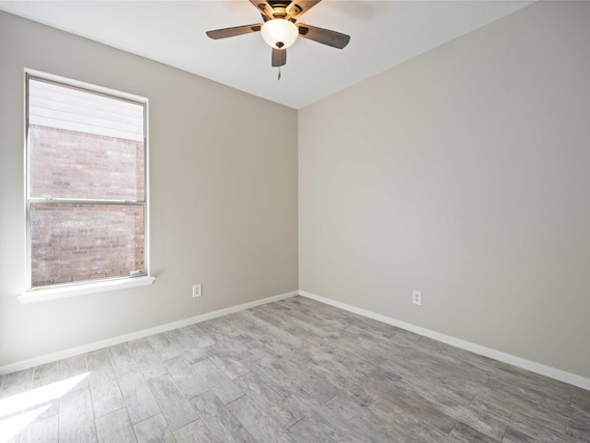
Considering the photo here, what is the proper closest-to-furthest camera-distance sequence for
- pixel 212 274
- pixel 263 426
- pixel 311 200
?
pixel 263 426, pixel 212 274, pixel 311 200

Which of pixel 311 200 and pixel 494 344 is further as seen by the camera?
pixel 311 200

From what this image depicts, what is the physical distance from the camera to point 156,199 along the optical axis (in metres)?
2.73

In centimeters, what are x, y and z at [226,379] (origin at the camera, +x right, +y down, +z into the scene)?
(-50, 114, 200)

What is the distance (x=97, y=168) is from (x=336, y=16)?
239 cm

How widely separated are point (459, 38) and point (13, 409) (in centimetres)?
422

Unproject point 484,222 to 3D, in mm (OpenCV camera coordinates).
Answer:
(1572, 8, 2294)

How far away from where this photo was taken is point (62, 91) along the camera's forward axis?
2334mm

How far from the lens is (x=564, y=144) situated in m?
1.93

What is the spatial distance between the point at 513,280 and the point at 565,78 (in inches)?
58.3

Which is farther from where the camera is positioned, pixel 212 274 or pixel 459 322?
pixel 212 274

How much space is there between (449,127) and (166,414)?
10.0 ft

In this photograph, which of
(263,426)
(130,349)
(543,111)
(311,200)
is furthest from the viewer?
(311,200)

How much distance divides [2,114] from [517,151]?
387 cm

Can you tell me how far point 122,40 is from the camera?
243 centimetres

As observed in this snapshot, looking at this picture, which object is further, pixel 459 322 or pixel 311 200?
pixel 311 200

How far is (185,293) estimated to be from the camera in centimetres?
295

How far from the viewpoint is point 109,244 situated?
2.55m

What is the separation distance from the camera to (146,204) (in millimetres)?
2702

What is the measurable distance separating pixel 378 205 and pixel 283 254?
1.51 metres

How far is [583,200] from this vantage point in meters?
1.87

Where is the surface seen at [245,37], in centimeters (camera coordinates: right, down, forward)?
(-43, -158, 238)

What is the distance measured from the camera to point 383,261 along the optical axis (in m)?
3.03
